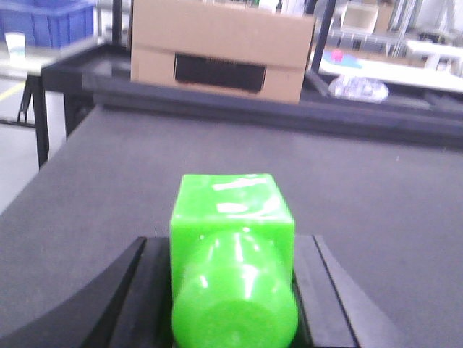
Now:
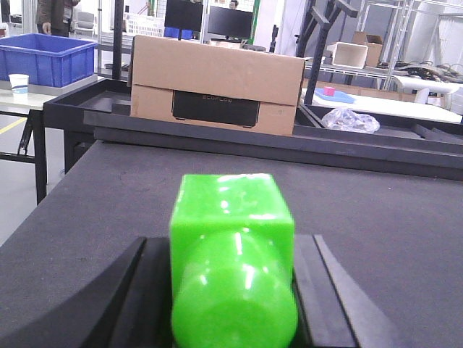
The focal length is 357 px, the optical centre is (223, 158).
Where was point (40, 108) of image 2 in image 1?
[39, 72]
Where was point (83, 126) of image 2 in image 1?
[82, 91]
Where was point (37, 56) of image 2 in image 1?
[33, 15]
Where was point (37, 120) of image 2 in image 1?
[36, 84]
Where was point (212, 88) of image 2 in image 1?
[216, 51]
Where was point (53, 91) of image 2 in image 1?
[52, 53]
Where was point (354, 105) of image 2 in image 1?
[363, 71]
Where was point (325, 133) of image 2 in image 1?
[332, 100]
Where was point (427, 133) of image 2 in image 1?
[438, 101]
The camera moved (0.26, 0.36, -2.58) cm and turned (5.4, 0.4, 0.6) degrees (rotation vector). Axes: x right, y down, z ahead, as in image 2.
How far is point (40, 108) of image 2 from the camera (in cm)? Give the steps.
Same point in image 1: (39, 72)
Lens distortion: small
With the camera's turn undone = (39, 72) rotated by (-5.4, -0.4, -0.6) degrees = (38, 109)
Disparity in x = 38 - 40 = -2 px, too small to triangulate
Estimated depth ≈ 128.2 cm
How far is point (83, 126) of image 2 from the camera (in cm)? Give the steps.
Same point in image 1: (82, 91)
Lens distortion: small
With the camera's turn undone = (82, 91) rotated by (-5.4, -0.4, -0.6) degrees = (80, 127)
Disparity in x = 80 - 83 = -3 px, too small to triangulate
Estimated depth ≈ 128.8 cm
